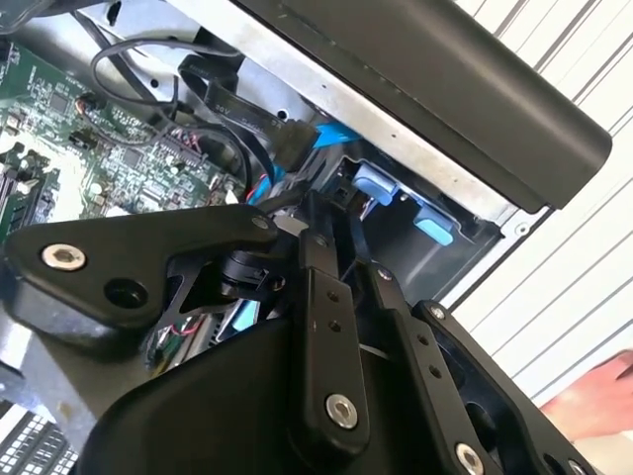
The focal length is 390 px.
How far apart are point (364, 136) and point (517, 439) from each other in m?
0.095

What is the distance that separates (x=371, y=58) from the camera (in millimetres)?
120

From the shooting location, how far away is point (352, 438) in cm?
6.2

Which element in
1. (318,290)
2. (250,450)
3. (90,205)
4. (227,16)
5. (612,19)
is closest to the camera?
(250,450)

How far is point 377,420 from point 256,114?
84mm

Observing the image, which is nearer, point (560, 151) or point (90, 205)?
point (560, 151)

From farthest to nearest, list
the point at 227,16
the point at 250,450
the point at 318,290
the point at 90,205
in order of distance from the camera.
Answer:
the point at 90,205, the point at 227,16, the point at 318,290, the point at 250,450

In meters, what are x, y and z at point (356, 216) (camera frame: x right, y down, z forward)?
(0.017, -0.008, 0.160)

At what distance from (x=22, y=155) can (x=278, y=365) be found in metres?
0.314

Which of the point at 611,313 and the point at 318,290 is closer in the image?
the point at 318,290

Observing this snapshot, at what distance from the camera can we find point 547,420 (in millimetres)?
90

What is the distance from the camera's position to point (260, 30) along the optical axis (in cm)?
11.9

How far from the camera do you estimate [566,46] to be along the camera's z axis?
261 mm

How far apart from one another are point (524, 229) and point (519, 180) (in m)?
0.020

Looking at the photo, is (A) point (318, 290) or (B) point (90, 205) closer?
(A) point (318, 290)

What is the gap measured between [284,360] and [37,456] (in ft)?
1.268

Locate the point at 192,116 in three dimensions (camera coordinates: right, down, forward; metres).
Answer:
(-0.087, -0.084, 0.276)

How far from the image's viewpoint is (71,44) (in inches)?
10.59

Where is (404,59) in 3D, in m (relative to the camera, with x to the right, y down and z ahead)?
(0.027, -0.054, 0.120)

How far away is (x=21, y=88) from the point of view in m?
0.273

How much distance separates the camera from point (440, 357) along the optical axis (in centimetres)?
9.1

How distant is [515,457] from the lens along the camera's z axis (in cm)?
8.2

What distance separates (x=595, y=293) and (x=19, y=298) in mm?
412
